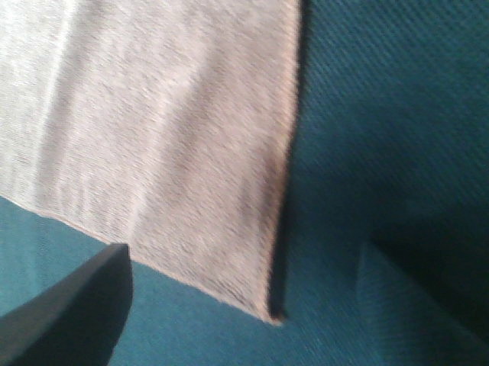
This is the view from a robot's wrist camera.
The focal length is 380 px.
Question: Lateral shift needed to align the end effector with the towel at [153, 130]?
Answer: left 4 cm

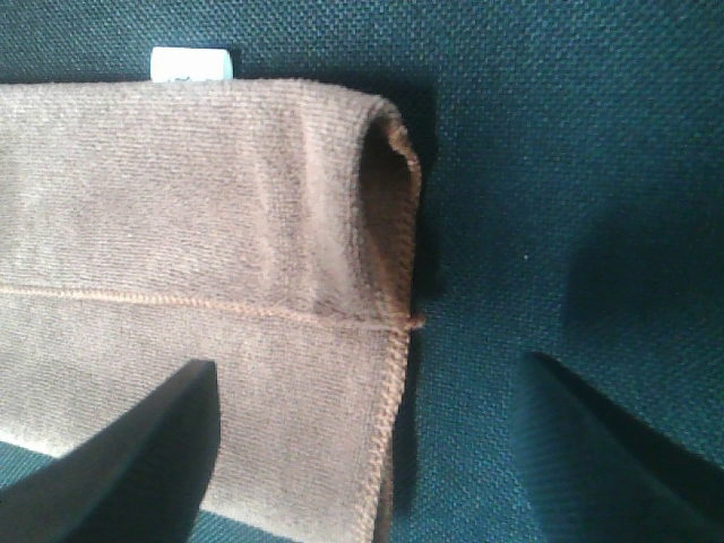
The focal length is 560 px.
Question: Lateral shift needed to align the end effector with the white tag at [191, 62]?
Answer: left 5 cm

